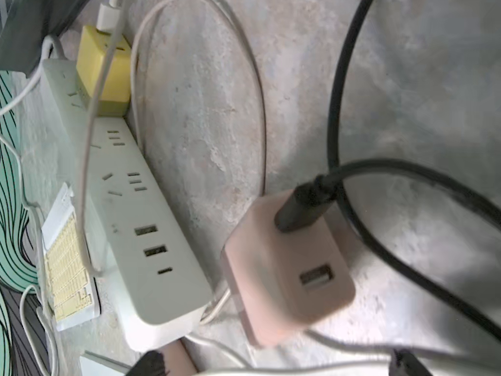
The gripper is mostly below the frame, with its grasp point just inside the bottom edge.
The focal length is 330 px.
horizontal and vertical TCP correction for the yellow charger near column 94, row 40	Left 118 mm, up 69 mm.
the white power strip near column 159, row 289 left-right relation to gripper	Left.
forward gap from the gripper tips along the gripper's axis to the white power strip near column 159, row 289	62 mm.
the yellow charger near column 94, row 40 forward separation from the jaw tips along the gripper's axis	168 mm.
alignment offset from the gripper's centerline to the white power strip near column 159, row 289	Left 57 mm, down 31 mm.
